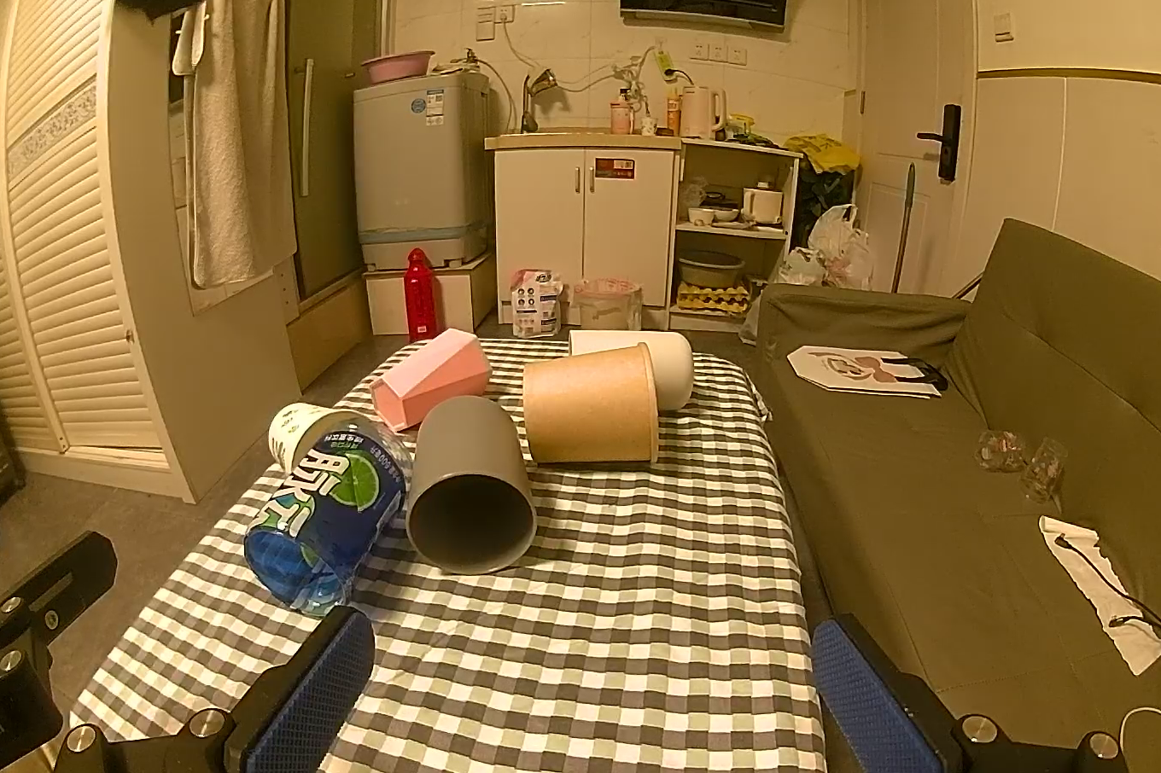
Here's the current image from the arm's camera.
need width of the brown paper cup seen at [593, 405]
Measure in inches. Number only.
3.4
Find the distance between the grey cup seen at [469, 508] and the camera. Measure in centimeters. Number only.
32.6
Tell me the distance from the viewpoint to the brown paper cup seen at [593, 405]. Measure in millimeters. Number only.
343
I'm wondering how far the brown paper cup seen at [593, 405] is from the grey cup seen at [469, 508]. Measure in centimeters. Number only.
10.4
